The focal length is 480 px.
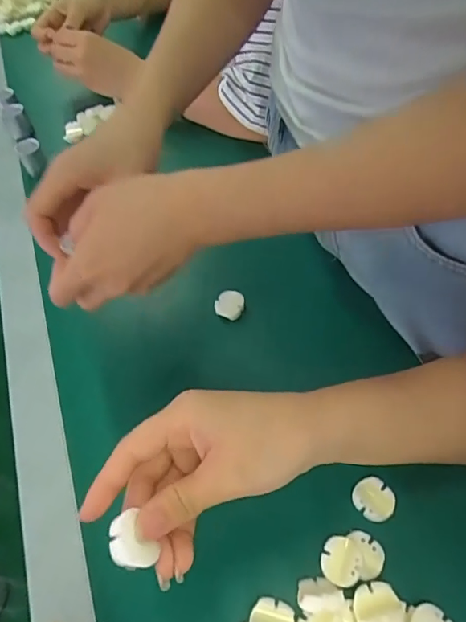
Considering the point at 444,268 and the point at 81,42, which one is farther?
the point at 81,42

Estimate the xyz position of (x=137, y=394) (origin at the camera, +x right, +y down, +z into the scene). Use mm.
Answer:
(-84, 73, 421)

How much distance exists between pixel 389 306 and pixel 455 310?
2.08 inches

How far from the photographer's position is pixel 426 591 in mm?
307

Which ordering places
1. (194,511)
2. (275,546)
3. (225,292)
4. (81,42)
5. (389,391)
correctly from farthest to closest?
(81,42)
(225,292)
(275,546)
(389,391)
(194,511)

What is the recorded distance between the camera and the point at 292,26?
0.330 m

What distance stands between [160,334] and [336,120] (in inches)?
9.30

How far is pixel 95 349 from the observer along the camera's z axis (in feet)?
1.418

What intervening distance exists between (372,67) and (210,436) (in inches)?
9.12

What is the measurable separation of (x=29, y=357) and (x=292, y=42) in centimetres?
34.9

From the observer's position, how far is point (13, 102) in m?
0.654

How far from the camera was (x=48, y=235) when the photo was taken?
0.347m

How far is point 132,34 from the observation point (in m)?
0.829

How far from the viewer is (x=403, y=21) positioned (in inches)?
9.84

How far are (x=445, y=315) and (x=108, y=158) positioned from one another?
0.915 feet

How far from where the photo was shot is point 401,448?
29.7 cm

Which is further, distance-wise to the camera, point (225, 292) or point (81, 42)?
point (81, 42)

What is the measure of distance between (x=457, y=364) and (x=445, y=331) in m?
0.074

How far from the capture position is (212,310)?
0.448 metres

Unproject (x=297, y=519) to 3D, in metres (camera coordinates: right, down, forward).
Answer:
(0.045, 0.147, 0.336)

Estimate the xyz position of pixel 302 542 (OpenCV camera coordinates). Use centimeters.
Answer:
(4.8, 16.1, 33.2)

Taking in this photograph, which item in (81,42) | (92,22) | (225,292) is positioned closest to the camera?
(225,292)

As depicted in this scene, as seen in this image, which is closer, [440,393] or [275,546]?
[440,393]
